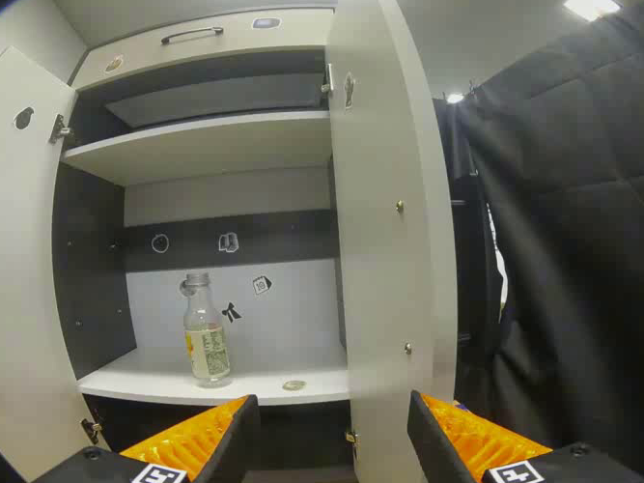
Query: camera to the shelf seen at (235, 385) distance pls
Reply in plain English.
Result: From the viewpoint of this photo, the shelf seen at (235, 385) is 41.5 centimetres away.
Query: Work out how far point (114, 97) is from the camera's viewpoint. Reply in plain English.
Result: In this image, the depth of point (114, 97) is roughly 44.8 centimetres.
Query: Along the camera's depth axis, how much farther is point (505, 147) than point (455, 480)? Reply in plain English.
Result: Depth-wise, point (505, 147) exceeds point (455, 480) by 82.0 centimetres.
